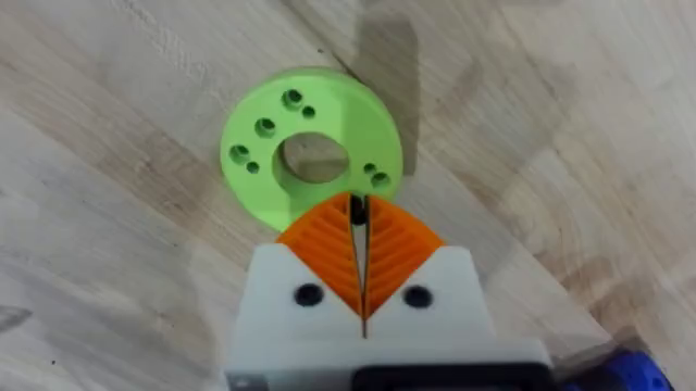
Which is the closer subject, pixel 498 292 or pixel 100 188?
pixel 100 188

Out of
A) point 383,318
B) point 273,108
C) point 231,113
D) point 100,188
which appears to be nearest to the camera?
point 383,318

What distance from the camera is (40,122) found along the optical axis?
0.20 meters

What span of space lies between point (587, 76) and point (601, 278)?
135 millimetres

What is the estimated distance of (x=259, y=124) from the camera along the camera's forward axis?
7.35 inches

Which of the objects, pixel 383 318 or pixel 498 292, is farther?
pixel 498 292

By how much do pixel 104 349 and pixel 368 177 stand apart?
249mm

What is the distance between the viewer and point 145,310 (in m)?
0.27

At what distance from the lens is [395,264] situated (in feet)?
0.52

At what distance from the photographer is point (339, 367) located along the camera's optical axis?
10.8 cm

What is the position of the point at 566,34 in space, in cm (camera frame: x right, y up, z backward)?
(9.8, 7.1, -18.2)

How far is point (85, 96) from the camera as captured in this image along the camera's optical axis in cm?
19.8

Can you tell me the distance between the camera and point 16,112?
202 mm

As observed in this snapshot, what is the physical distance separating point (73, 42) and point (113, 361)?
23.2 cm

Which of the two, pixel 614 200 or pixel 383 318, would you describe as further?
pixel 614 200

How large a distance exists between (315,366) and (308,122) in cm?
10.8

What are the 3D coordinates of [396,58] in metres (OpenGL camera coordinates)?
(0.021, 0.062, -0.188)

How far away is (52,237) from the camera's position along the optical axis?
0.24m

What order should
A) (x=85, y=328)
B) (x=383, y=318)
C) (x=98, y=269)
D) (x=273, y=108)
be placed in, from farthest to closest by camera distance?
1. (x=85, y=328)
2. (x=98, y=269)
3. (x=273, y=108)
4. (x=383, y=318)

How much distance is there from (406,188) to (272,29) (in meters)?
0.11

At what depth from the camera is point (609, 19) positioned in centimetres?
17.8

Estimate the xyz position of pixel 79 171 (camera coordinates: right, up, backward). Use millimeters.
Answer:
(-150, 10, -218)

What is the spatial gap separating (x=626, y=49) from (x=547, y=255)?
122mm
